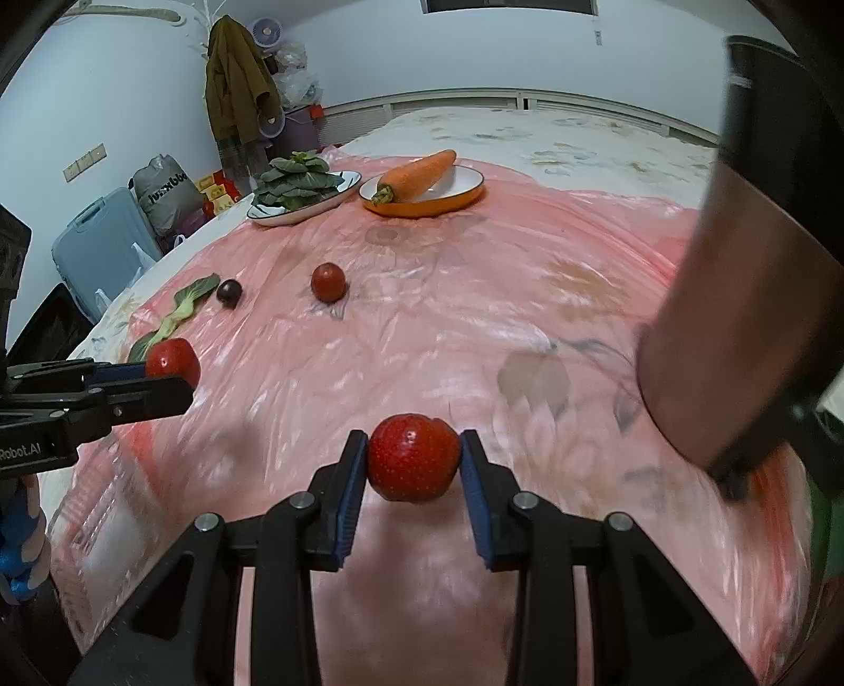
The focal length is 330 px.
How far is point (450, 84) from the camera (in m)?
1.344
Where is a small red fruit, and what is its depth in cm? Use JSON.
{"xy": [414, 451], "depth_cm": 10.2}
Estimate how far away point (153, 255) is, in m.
1.082
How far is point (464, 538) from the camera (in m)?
0.129
